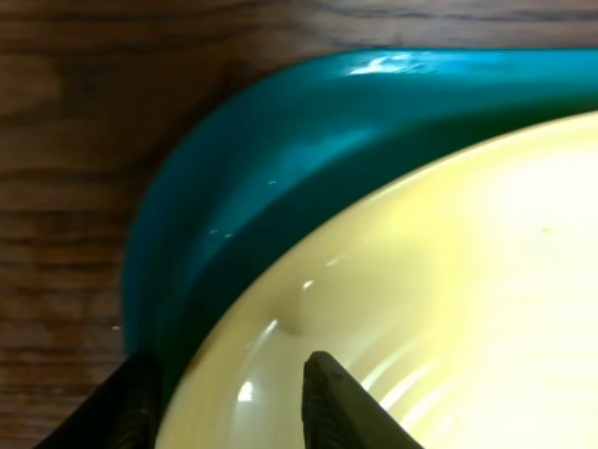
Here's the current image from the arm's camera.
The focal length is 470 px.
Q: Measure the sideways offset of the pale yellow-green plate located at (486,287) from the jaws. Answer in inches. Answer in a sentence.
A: To line the gripper up with the pale yellow-green plate located at (486,287), it needs to move 2.3 inches right.
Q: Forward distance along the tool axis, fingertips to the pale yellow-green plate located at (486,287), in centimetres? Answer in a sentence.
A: In the pointing direction, the distance still to close between the jaws and the pale yellow-green plate located at (486,287) is 1.6 centimetres.
